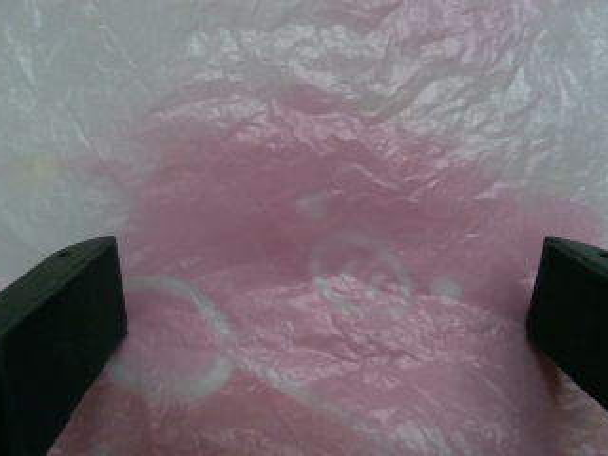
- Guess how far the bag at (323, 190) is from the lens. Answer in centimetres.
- 11.5 cm
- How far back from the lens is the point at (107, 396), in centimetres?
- 8.6 cm
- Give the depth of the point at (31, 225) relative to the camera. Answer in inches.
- 4.2 in
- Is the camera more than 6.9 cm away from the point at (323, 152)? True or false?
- true
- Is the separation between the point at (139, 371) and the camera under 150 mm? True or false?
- true
